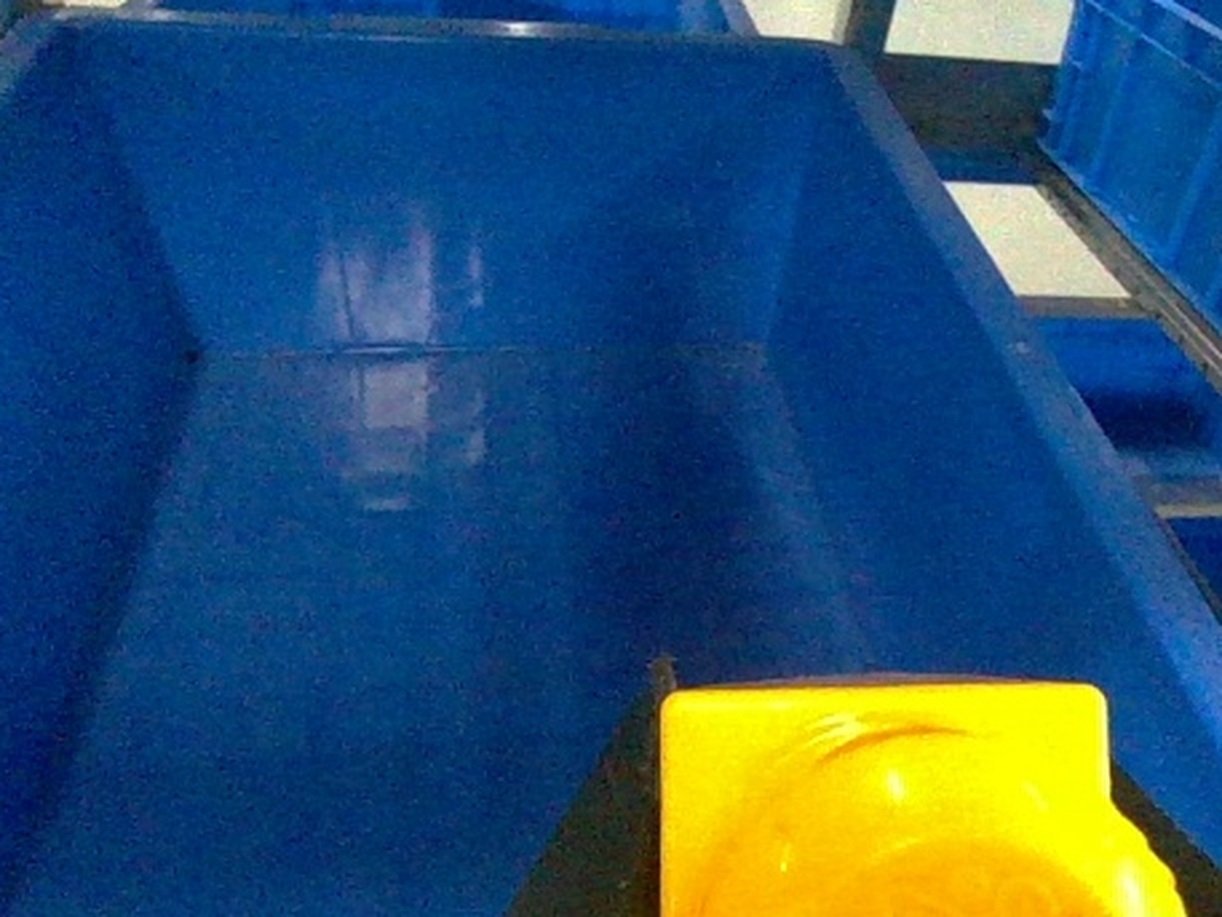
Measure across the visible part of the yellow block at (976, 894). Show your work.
Actual span: about 3.2 cm
Edge pixels: (661, 894), (1177, 894)
Span in pixels = 1177 - 661 = 516 px
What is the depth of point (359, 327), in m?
0.571
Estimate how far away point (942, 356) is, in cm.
37.8
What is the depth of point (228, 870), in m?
0.364
